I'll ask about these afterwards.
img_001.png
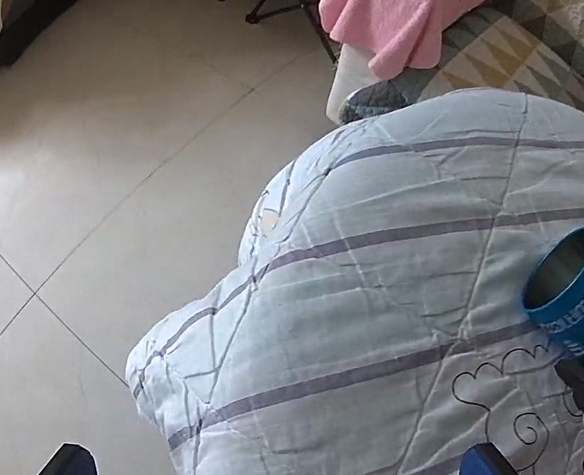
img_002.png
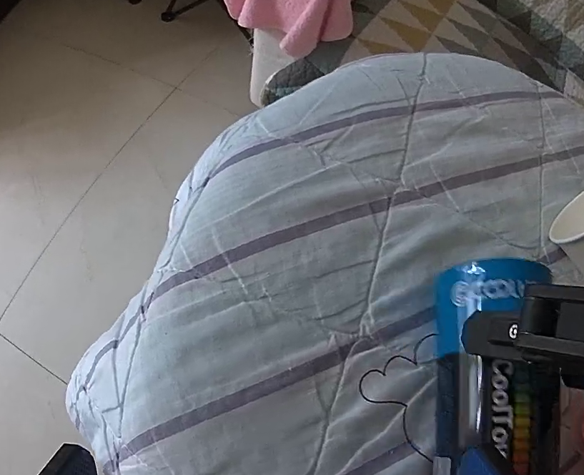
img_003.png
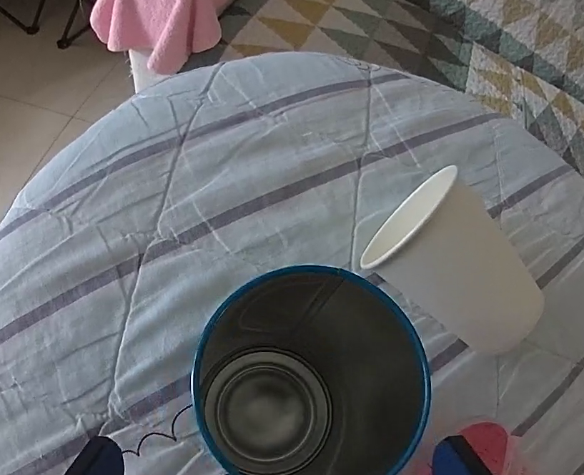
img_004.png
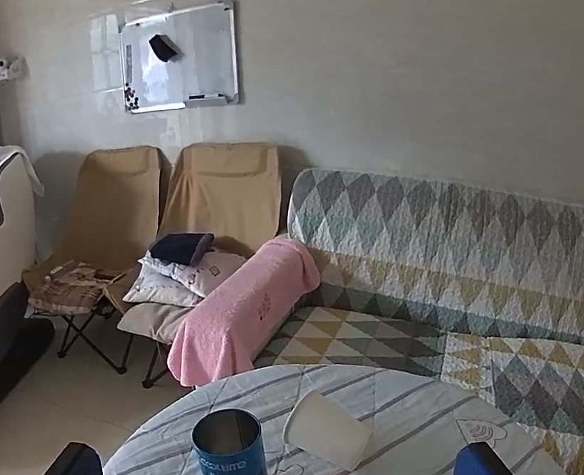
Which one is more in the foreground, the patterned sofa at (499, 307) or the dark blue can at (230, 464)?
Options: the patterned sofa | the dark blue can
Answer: the dark blue can
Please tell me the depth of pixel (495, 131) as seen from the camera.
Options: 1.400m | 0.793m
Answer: 1.400m
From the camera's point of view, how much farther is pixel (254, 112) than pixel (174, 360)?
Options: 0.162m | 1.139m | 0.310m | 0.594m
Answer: 0.594m
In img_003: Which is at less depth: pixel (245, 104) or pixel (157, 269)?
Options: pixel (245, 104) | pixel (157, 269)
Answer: pixel (157, 269)
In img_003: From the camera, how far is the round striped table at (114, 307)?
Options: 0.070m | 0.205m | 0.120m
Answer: 0.205m
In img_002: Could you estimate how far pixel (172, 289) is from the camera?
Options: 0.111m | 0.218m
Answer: 0.218m
